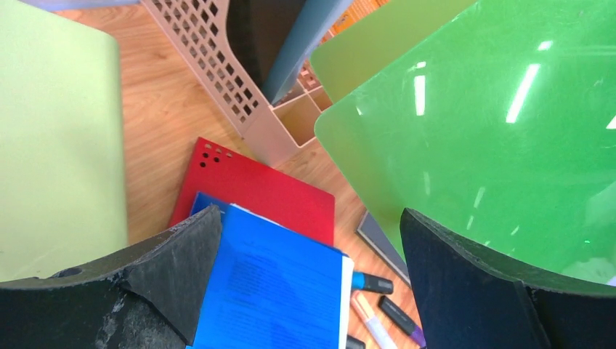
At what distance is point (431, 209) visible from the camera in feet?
0.50

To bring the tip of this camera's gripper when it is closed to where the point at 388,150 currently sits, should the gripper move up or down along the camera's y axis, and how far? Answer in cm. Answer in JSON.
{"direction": "up", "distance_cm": 2.9}

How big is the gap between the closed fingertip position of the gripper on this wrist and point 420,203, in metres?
0.05

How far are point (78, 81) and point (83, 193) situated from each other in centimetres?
7.4

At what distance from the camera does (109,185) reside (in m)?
0.19

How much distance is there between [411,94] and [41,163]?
0.19 meters

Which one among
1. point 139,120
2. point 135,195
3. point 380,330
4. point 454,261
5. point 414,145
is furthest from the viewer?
point 380,330

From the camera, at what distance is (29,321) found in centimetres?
5.1

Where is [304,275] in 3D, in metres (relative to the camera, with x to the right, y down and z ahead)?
(-0.013, 0.131, 0.421)

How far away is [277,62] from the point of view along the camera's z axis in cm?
38.8

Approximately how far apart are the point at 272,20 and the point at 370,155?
11.13 inches

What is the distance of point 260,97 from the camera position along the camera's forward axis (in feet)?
1.36

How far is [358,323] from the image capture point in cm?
47.2

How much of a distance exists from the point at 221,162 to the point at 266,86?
0.390 ft

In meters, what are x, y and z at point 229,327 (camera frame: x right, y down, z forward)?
(-0.090, 0.161, 0.336)

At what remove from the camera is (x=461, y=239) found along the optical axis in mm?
104

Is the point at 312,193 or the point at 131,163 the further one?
the point at 312,193

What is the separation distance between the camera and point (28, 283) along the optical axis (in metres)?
0.06

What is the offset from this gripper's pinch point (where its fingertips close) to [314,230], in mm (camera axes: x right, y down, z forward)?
(3, 62, 320)

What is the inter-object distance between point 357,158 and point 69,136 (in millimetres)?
166

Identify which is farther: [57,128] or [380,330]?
[380,330]

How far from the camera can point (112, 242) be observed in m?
0.18

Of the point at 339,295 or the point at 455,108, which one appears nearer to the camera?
the point at 455,108

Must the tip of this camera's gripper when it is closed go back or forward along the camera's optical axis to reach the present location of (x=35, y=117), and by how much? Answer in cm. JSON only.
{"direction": "forward", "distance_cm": 2.2}

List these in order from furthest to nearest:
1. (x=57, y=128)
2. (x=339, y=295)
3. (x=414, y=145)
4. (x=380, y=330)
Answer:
1. (x=380, y=330)
2. (x=339, y=295)
3. (x=57, y=128)
4. (x=414, y=145)

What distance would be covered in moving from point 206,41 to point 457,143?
1.277ft

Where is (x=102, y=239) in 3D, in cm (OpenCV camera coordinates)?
(-11.7, 3.4, 17.2)
